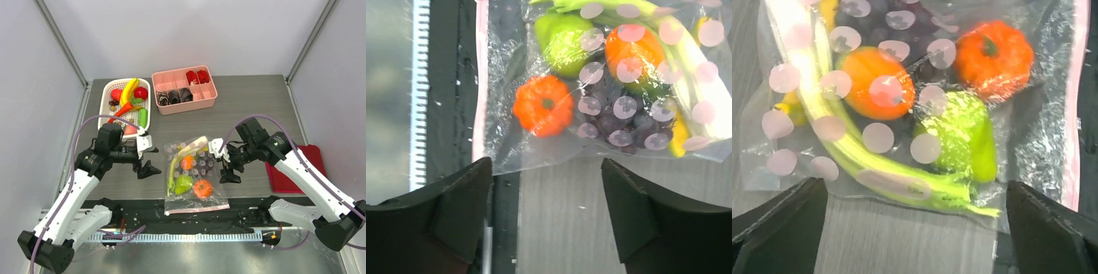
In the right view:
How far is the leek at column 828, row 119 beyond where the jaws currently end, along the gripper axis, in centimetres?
Roughly 12.1 centimetres
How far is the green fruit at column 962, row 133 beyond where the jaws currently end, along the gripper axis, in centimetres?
Roughly 11.9 centimetres
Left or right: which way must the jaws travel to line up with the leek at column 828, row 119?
Left
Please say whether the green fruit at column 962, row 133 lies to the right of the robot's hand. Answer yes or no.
Yes
